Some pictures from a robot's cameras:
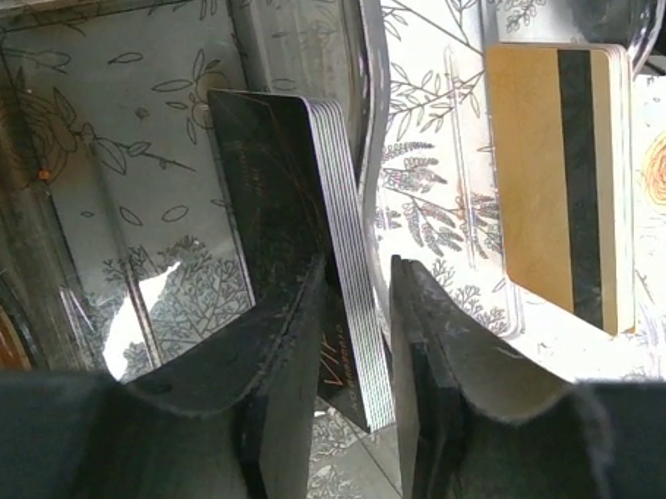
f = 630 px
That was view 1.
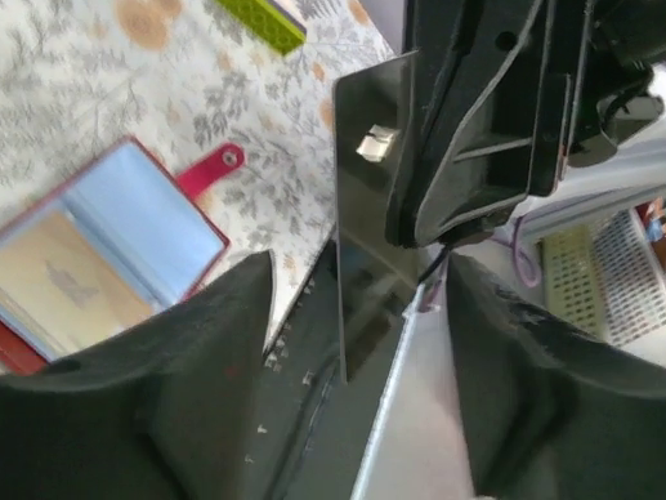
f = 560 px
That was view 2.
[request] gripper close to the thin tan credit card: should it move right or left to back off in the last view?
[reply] right
